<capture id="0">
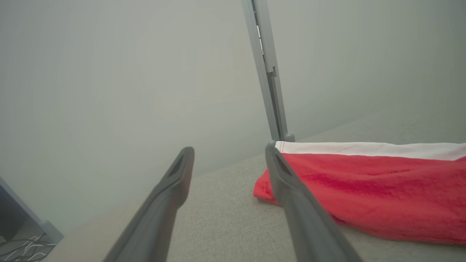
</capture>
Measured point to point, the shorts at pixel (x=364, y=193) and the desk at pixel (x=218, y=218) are 18 cm apart.
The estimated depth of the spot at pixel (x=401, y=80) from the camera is 67 cm.
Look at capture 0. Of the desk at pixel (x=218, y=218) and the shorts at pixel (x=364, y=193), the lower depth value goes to the shorts.
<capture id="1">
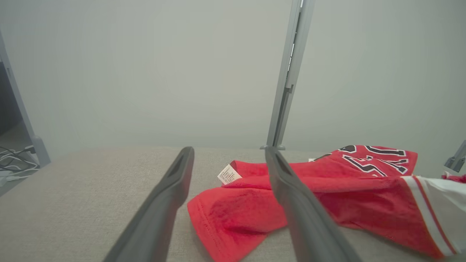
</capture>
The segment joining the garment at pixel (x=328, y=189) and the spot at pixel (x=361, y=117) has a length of 67 cm.
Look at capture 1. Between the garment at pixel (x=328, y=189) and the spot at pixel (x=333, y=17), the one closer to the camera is the garment at pixel (x=328, y=189).
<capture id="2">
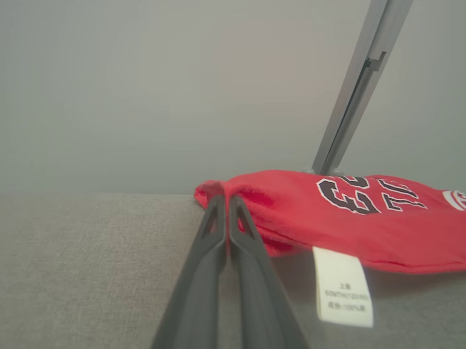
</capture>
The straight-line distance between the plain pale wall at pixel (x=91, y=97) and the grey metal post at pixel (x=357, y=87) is 45 cm.
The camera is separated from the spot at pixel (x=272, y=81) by 44 cm.
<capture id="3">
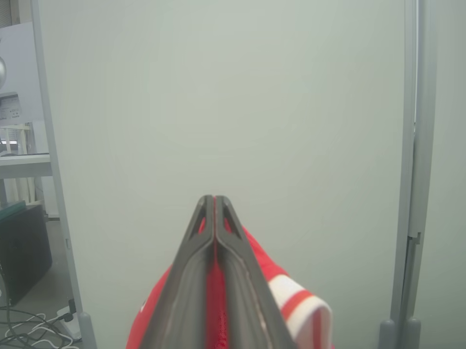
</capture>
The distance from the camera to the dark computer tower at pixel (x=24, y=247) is 119 cm.
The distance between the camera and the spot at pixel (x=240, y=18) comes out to 57 cm.
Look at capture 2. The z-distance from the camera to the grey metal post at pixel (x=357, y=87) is 38 cm.
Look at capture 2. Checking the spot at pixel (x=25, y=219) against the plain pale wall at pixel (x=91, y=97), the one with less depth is the spot at pixel (x=25, y=219).
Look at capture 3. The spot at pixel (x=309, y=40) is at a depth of 58 cm.
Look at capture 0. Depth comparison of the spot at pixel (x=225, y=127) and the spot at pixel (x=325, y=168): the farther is the spot at pixel (x=225, y=127).
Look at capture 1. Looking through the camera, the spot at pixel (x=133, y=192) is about 28 cm away.
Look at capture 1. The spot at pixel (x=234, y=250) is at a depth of 20 cm.
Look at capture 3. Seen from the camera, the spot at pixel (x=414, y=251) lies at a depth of 64 cm.
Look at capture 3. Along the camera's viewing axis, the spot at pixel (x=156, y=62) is 60 cm out.
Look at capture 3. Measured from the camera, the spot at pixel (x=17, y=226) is 115 cm away.
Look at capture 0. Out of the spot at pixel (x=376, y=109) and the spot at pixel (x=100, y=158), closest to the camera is the spot at pixel (x=100, y=158).
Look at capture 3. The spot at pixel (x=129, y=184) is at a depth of 64 cm.
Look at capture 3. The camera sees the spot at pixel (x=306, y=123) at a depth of 61 cm.
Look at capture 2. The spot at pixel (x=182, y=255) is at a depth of 19 cm.
